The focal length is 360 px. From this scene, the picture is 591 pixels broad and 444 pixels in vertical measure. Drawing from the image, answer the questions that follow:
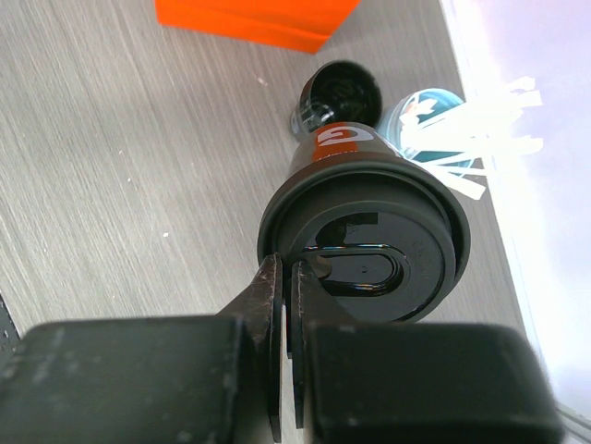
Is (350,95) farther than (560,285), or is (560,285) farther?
(560,285)

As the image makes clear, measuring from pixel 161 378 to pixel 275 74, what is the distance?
1.678ft

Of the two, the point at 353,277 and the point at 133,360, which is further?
the point at 353,277

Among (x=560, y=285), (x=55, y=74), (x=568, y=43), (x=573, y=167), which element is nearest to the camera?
(x=55, y=74)

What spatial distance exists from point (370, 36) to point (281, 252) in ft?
1.652

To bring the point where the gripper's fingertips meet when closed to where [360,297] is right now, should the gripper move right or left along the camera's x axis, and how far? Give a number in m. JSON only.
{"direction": "right", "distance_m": 0.028}

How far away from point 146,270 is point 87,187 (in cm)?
12.2

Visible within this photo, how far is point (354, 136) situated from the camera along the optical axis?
16.8cm

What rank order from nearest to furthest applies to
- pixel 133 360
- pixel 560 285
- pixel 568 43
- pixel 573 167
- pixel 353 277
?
pixel 133 360
pixel 353 277
pixel 568 43
pixel 573 167
pixel 560 285

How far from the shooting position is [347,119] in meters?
0.463

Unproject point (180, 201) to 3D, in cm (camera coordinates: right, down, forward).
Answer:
(-14.9, -2.6, 46.3)

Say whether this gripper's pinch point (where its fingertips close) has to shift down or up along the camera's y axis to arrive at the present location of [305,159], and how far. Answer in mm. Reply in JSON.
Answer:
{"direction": "up", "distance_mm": 45}

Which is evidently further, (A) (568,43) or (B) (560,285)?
(B) (560,285)

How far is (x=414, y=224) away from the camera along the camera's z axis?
5.03 inches

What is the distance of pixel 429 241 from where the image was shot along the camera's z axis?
0.131 m

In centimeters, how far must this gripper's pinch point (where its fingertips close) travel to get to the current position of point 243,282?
35.3

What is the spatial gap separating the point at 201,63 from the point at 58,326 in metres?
0.493

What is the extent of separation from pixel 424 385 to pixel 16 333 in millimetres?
522

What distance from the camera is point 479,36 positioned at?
575mm

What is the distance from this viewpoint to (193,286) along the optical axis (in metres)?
0.471

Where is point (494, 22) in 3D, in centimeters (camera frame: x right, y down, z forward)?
(30.1, -30.3, 54.5)

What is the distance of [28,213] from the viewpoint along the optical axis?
1.358 ft

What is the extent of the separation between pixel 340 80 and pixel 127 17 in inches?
10.71

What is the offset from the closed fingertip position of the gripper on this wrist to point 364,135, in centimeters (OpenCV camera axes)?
(3.4, -5.8, 2.1)

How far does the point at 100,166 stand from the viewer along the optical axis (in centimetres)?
43.5

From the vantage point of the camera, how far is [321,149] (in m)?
0.161

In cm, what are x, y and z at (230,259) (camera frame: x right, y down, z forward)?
(-8.9, 5.1, 48.4)
